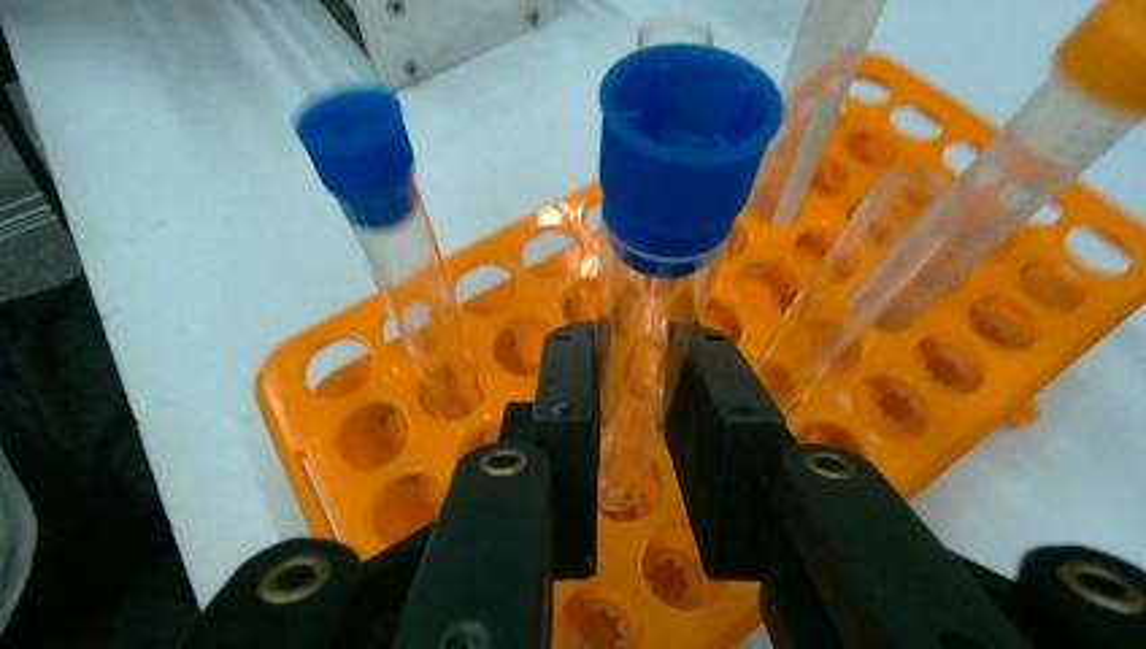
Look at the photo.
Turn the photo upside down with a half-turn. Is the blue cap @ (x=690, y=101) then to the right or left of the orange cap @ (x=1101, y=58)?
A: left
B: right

B: right

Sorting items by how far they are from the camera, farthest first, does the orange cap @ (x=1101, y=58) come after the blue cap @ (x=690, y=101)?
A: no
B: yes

A: no

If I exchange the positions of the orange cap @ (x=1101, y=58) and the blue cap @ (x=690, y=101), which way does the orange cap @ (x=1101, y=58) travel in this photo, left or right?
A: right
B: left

B: left

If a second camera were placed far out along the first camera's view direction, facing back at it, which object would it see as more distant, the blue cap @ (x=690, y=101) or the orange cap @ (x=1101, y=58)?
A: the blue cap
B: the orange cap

A: the blue cap

